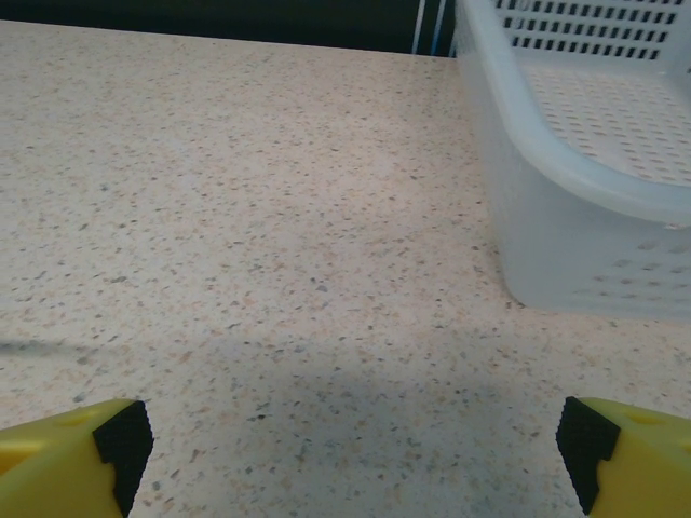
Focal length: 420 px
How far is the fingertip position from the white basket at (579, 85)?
0.375 metres.
